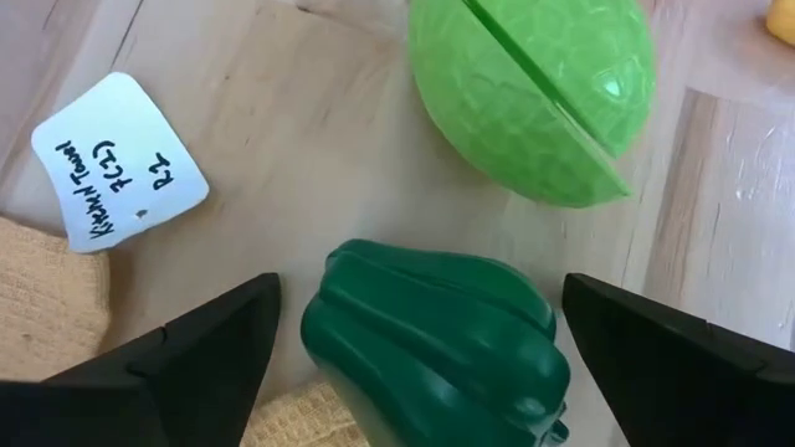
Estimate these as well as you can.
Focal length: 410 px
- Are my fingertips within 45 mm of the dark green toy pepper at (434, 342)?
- Yes
